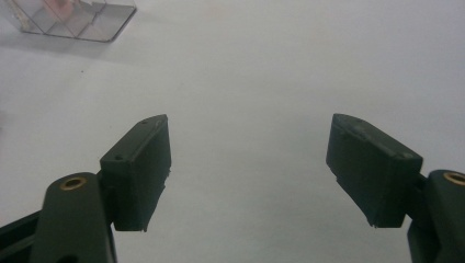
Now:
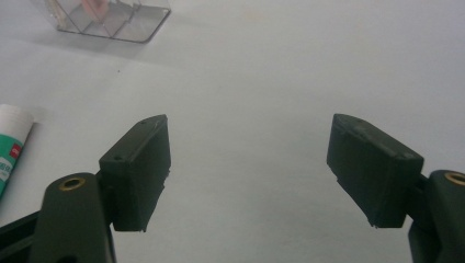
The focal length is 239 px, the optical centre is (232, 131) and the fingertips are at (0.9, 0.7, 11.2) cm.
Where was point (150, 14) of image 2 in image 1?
[115, 13]
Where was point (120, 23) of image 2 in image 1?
[84, 23]
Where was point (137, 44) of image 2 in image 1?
[102, 43]
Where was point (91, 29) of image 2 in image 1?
[55, 29]
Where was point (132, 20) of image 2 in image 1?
[96, 20]
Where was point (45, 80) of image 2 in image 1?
[7, 83]
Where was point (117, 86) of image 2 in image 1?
[81, 86]
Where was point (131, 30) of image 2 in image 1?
[95, 29]
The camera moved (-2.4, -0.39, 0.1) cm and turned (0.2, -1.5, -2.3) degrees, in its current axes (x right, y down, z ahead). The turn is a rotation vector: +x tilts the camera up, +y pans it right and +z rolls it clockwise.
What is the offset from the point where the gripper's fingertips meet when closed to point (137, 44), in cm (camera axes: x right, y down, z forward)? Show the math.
In image 1: (102, 43)
Lens distortion: small
Without the rotation = (102, 43) rotated by (-0.2, 1.5, 2.3) degrees = (114, 40)
Disparity in x = 114 - 137 = -23 px
Pixels from centre = 114 - 232 = -118 px
Depth = (focal length × move right - pixels from centre × move ahead) / disparity = (239 × (-2.4) - (-118) × 0.1) / (-23) = (-573.6 - (-11.8)) / (-23) = -561.8 / (-23) = 24.4 cm
Right of the camera = (x - centre x) × depth / focal length = (137 - 232) × 24.4 / 239 = -9.7 cm
Down from the camera = (y - centre y) × depth / focal length = (44 - 131) × 24.4 / 239 = -8.9 cm
Offset = (right, down, depth) - fingertips = (-9.7, -8.9, 24.4) - (0.9, 0.7, 11.2) = (-10.6, -9.6, 13.2) cm
Is that point where the fingertips would close? no
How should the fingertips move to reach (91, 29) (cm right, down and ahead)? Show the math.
In image 1: (55, 29)
Lens distortion: small
Without the rotation = (55, 29) rotated by (-0.2, 1.5, 2.3) degrees = (69, 25)
Disparity in x = 69 - 91 = -22 px
Pixels from centre = 69 - 232 = -163 px
Depth = (focal length × move right - pixels from centre × move ahead) / disparity = (239 × (-2.4) - (-163) × 0.1) / (-22) = (-573.6 - (-16.3)) / (-22) = -557.3 / (-22) = 25.3 cm
Right of the camera ≈ -15.0 cm
Down from the camera ≈ -11.0 cm
Offset = (right, down, depth) - fingertips = (-15.0, -11.0, 25.3) - (0.9, 0.7, 11.2) = (-15.9, -11.7, 14.1) cm
Is that point where the fingertips would close? no
